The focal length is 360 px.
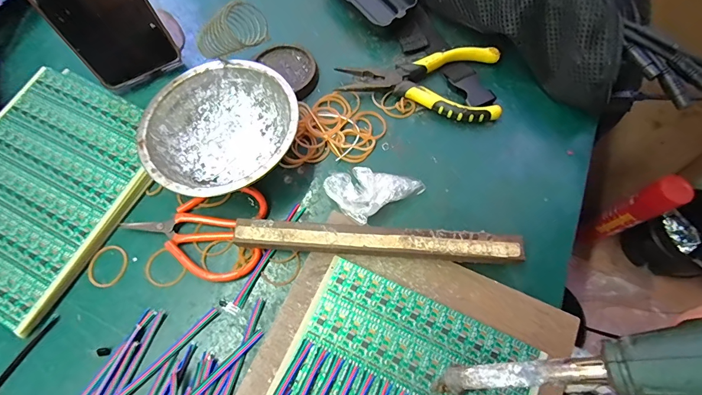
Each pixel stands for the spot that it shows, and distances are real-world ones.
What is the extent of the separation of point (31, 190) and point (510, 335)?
40.4 centimetres

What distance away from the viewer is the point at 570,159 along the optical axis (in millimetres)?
320

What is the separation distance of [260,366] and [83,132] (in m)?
0.263

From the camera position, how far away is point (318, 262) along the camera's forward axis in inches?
11.15

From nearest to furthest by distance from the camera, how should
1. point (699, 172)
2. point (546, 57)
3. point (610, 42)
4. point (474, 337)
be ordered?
1. point (474, 337)
2. point (610, 42)
3. point (546, 57)
4. point (699, 172)

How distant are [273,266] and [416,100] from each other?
0.648ft

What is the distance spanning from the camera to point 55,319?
0.282 meters

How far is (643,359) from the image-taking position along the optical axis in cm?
16.6

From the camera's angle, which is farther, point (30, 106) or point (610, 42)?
point (30, 106)

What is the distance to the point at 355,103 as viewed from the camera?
1.146 feet

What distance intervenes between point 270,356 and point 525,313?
187 millimetres

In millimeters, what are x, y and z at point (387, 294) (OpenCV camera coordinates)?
(28, 72, 269)

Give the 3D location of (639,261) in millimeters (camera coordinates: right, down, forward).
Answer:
(767, 171, 958)

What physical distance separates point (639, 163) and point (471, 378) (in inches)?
34.77

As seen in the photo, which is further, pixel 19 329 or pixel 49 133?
pixel 49 133

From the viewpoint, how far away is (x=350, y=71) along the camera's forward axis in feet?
1.158

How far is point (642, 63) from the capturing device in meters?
0.276

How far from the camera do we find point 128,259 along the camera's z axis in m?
0.299

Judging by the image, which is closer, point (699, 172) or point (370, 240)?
point (370, 240)

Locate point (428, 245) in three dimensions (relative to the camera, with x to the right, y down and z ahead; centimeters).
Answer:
(5.8, 3.6, 27.0)

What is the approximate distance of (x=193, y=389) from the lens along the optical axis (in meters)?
0.253

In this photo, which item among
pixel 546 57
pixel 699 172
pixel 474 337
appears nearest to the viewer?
pixel 474 337

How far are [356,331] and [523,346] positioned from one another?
0.117 metres
